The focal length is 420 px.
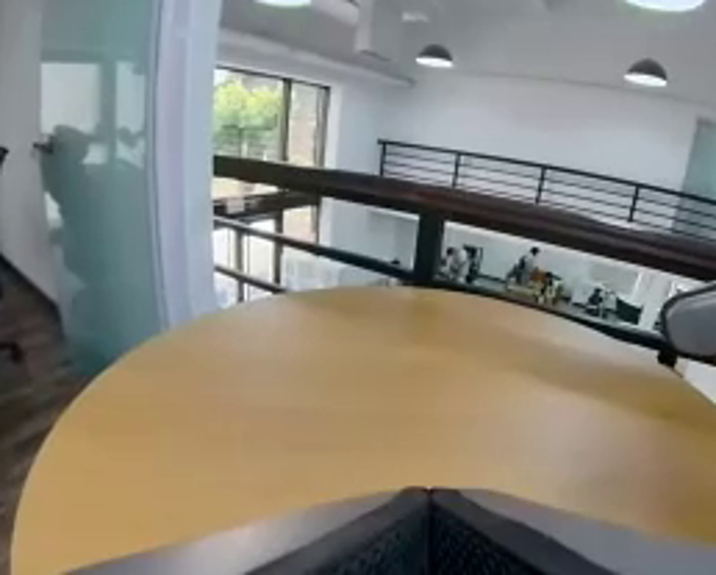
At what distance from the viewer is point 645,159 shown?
192.06 inches

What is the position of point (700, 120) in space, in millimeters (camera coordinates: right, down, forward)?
(4564, -2302, 4292)

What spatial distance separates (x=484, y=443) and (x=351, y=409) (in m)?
0.180

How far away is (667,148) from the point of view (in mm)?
4660

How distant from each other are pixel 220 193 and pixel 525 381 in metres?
5.500

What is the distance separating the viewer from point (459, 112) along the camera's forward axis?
6.284 meters

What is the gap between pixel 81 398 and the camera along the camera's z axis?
0.534 metres

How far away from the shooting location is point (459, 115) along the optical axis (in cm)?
629.4

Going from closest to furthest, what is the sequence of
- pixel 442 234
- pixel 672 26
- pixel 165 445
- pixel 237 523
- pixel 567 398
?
1. pixel 237 523
2. pixel 165 445
3. pixel 567 398
4. pixel 442 234
5. pixel 672 26

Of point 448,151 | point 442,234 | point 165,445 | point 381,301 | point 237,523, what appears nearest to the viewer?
point 237,523

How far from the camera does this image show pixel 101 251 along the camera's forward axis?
1.423 meters

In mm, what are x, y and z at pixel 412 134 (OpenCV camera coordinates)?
(886, -2625, 6865)

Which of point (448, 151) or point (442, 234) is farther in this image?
point (448, 151)

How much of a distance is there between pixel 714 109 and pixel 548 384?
621.1 centimetres

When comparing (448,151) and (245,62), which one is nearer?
(245,62)

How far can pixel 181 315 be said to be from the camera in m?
1.329

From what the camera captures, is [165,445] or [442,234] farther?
[442,234]

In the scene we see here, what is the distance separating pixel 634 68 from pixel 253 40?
4.633 m

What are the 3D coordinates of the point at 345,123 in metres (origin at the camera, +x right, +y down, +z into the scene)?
(-0.247, -2.707, 6.683)

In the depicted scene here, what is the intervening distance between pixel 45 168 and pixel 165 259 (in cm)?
94.3

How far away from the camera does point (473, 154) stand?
20.749 ft

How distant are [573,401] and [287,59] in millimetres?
5944

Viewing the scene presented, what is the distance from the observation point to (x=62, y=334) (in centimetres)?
207.5
